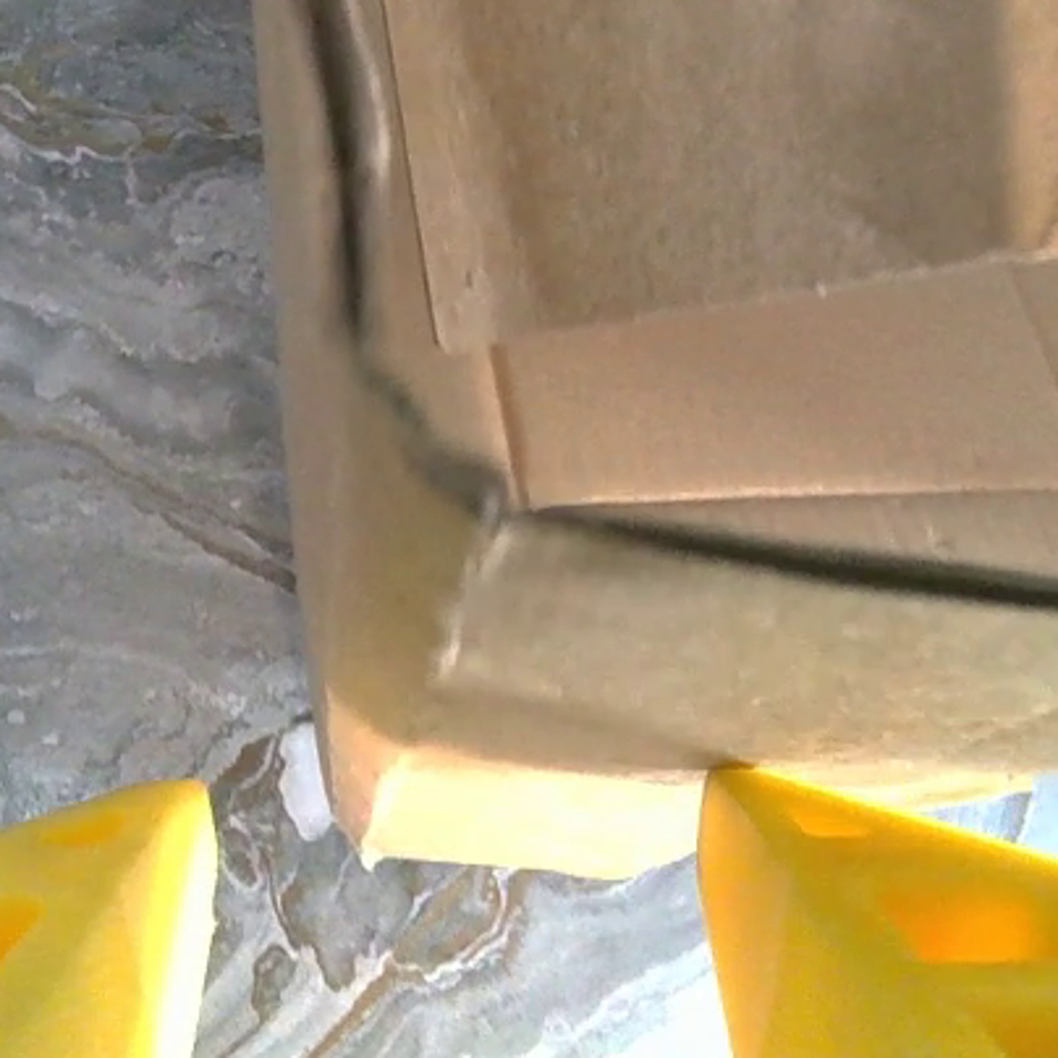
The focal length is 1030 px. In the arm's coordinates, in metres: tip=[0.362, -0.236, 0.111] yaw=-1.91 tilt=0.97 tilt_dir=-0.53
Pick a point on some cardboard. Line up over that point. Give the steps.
Cardboard: at (514, 208)
Where the gripper would land: (305, 913)
Gap right in the image ≈ -0.010 m, ignoring height (the point only appears right of the landing spot because of the viewpoint)
Gap up in the image ≈ 0.028 m
Image right, in the arm's axes = (cos(yaw), sin(yaw)) = (cos(-1.91), sin(-1.91)) = (-0.333, -0.943)
Image up, in the arm's axes = (-sin(yaw), cos(yaw)) = (0.943, -0.333)
Move = gap right · image right + gap up · image up = -0.010 · (-0.333, -0.943) + 0.028 · (0.943, -0.333) = (0.030, 0.000) m
Goal = tip + move = (0.362, -0.236) + (0.030, 0.000) = (0.392, -0.236) m
Length of the move = √(0.030² + 0.000²) = 0.030 m
Already lined up (within 0.02 m)? 0.030 ≥ 0.02, so no
